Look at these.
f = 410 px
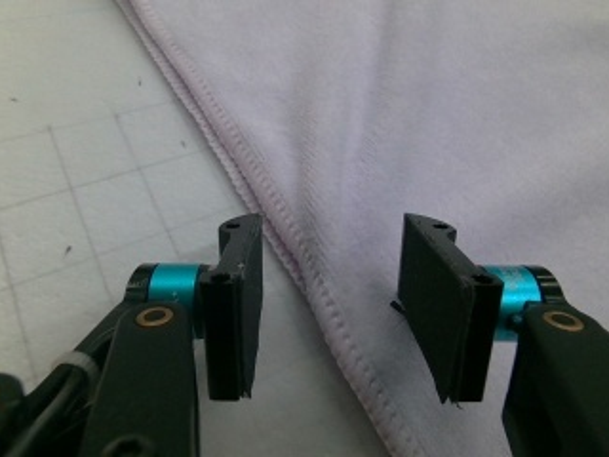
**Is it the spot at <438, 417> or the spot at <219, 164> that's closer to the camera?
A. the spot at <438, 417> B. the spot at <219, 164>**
A

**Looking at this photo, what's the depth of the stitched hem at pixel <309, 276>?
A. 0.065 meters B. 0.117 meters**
B

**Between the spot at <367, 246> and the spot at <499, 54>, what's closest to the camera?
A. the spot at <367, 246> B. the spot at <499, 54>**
A

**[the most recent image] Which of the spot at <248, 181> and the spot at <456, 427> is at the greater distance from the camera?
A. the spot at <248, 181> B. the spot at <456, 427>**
A

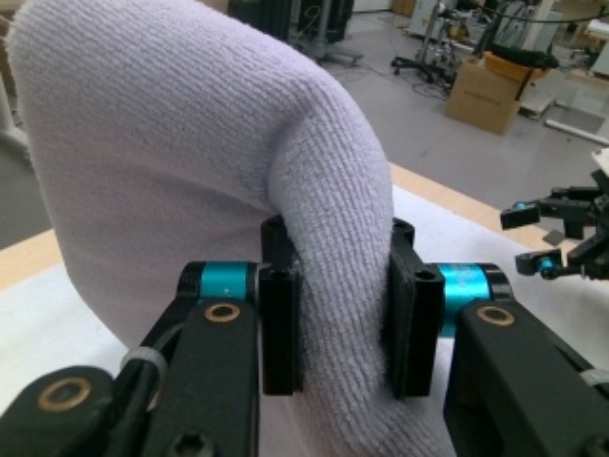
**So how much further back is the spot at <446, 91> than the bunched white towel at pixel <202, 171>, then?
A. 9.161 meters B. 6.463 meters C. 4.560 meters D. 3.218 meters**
D

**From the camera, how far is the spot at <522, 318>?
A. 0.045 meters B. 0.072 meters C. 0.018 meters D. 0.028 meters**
B

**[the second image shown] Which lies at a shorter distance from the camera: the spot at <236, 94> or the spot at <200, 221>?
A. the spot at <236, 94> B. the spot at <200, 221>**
A

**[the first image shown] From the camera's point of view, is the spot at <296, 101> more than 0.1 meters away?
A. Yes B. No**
A

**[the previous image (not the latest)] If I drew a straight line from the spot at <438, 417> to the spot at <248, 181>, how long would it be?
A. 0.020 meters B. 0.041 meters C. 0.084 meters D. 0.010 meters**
C

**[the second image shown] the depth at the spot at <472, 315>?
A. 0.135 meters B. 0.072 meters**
B

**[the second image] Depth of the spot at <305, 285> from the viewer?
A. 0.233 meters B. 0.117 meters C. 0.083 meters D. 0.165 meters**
C

